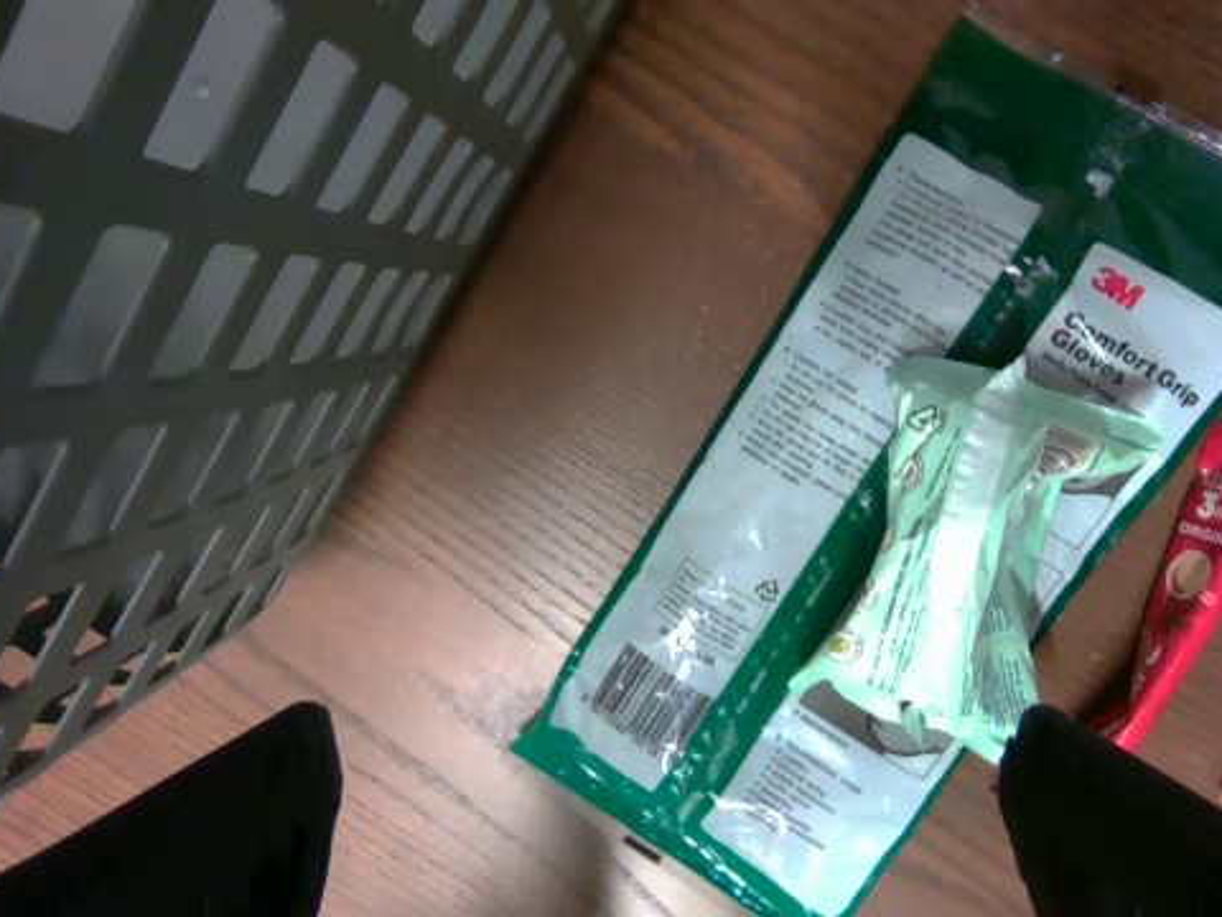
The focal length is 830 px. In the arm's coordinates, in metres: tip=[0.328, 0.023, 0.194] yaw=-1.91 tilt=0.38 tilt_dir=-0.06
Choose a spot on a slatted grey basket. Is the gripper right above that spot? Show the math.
Slatted grey basket: at (179, 187)
Where the gripper would land: (720, 508)
Gap right in the image ≈ -0.069 m
Gap up in the image ≈ 0.069 m
Image right, in the arm's axes = (cos(yaw), sin(yaw)) = (cos(-1.91), sin(-1.91)) = (-0.333, -0.943)
Image up, in the arm's axes = (-sin(yaw), cos(yaw)) = (0.943, -0.333)
Move = gap right × image right + gap up × image up = -0.069 × (-0.333, -0.943) + 0.069 × (0.943, -0.333) = (0.088, 0.042) m
Target = tip + move = (0.328, 0.023) + (0.088, 0.042) = (0.416, 0.065) m
Distance to move = √(0.088² + 0.042²) = 0.098 m
Lined up (within 0.02 m)? 0.098 ≥ 0.02, so no
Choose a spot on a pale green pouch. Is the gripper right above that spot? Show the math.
Pale green pouch: at (925, 661)
Where the gripper would land: (720, 508)
Gap right in the image ≈ 0.063 m
Gap up in the image ≈ -0.038 m
Image right, in the arm's axes = (cos(yaw), sin(yaw)) = (cos(-1.91), sin(-1.91)) = (-0.333, -0.943)
Image up, in the arm's axes = (-sin(yaw), cos(yaw)) = (0.943, -0.333)
Move = gap right × image right + gap up × image up = 0.063 × (-0.333, -0.943) + (-0.038) × (0.943, -0.333) = (-0.057, -0.047) m
Target = tip + move = (0.328, 0.023) + (-0.057, -0.047) = (0.271, -0.024) m
Distance to move = √((-0.057)² + (-0.047)²) = 0.074 m
Lined up (within 0.02 m)? 0.074 ≥ 0.02, so no
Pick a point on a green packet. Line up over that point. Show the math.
Green packet: at (1067, 233)
Where the gripper would land: (720, 508)
Gap right in the image ≈ 0.109 m
Gap up in the image ≈ 0.091 m
Image right, in the arm's axes = (cos(yaw), sin(yaw)) = (cos(-1.91), sin(-1.91)) = (-0.333, -0.943)
Image up, in the arm's axes = (-sin(yaw), cos(yaw)) = (0.943, -0.333)
Move = gap right × image right + gap up × image up = 0.109 × (-0.333, -0.943) + 0.091 × (0.943, -0.333) = (0.050, -0.133) m
Target = tip + move = (0.328, 0.023) + (0.050, -0.133) = (0.378, -0.110) m
Distance to move = √(0.050² + (-0.133)²) = 0.142 m
Lined up to begin with (within 0.02 m)? 0.142 ≥ 0.02, so no
